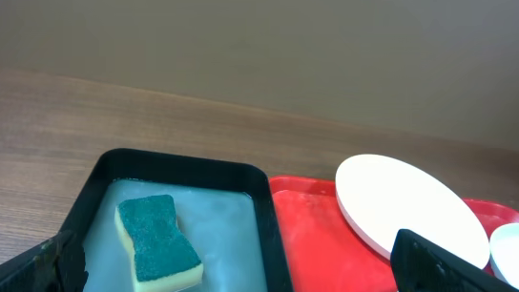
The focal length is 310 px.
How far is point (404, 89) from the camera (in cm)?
62.0
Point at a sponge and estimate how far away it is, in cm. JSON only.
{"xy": [166, 264], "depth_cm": 24.6}
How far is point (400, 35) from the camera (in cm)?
56.2
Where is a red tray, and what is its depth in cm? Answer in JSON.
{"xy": [342, 278], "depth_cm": 30.6}
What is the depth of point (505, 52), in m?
0.583
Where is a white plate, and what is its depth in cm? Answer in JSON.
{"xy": [393, 198], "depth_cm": 42.7}
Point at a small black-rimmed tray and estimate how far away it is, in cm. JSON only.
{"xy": [217, 189], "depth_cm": 38.0}
